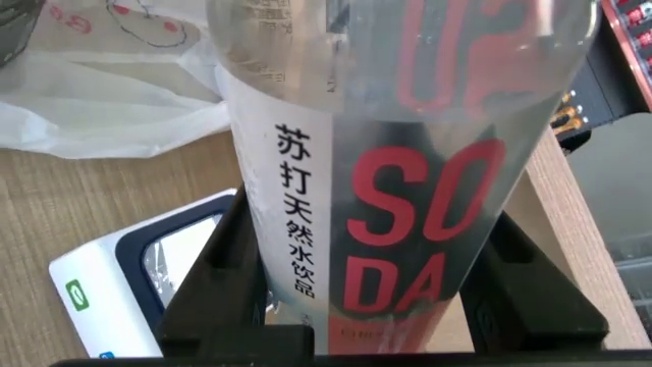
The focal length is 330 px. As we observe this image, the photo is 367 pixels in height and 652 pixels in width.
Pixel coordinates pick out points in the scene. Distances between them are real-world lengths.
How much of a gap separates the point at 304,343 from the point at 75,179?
0.831 feet

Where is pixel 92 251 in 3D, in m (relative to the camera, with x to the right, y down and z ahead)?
(-0.128, 0.038, 0.181)

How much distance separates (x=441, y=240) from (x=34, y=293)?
0.248 metres

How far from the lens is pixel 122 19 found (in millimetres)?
310

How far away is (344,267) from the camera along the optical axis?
0.068 meters

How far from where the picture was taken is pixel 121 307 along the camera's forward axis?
0.182 meters

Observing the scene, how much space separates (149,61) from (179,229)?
0.647ft

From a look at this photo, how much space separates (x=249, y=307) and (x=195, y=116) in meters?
0.261

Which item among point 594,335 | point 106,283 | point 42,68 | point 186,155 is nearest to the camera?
point 594,335

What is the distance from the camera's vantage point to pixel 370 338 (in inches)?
3.41

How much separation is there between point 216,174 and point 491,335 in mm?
311

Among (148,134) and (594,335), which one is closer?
(594,335)

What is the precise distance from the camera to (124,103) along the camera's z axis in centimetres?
27.2

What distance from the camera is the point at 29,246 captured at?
8.13 inches

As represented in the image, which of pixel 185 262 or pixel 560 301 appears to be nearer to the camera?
pixel 560 301

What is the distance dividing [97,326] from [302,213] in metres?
0.180

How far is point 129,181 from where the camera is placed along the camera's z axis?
0.270m

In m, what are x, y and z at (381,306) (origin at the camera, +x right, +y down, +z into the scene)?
(0.013, 0.029, 0.077)

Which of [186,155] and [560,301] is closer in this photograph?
[560,301]

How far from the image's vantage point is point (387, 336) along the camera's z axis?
87mm

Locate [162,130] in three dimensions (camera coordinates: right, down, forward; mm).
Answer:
(-131, -41, 268)

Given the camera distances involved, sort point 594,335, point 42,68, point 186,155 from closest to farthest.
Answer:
1. point 594,335
2. point 42,68
3. point 186,155

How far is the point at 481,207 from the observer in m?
0.061
